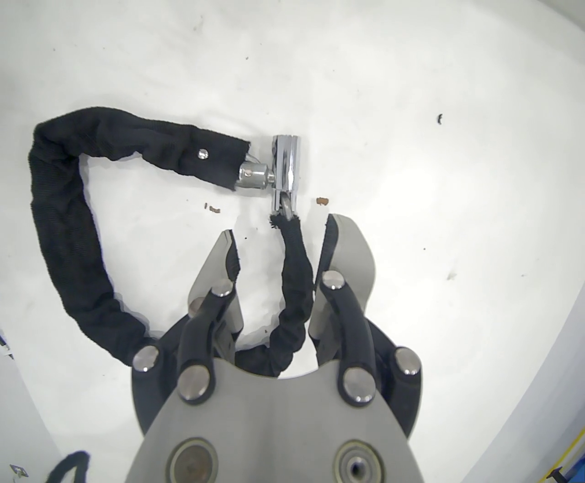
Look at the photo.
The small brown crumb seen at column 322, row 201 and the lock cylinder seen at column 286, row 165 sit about 4.0 cm from each other.
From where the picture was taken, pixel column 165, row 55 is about 13.1 cm away.
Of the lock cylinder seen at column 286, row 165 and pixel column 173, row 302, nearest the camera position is the lock cylinder seen at column 286, row 165.
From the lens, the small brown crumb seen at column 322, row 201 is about 16.1 cm away.
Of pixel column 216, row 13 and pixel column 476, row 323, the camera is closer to pixel column 216, row 13.
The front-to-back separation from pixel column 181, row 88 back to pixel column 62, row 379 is 6.6 cm.
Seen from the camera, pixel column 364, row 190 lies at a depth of 16.0 cm.
